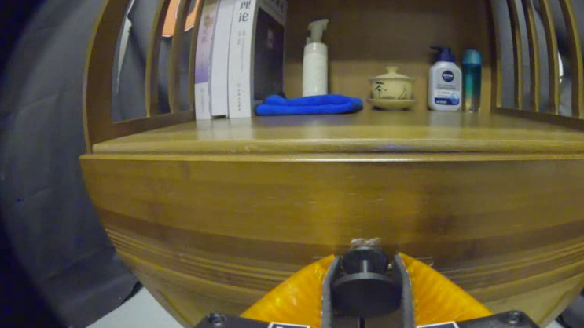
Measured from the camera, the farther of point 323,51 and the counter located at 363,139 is point 323,51.
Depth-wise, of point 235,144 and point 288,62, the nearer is point 235,144.
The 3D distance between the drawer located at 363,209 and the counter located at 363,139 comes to 4.4 cm.
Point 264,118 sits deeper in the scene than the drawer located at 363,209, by 19.1 cm.
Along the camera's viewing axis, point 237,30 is 31.5 cm out.
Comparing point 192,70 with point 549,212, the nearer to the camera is point 549,212.
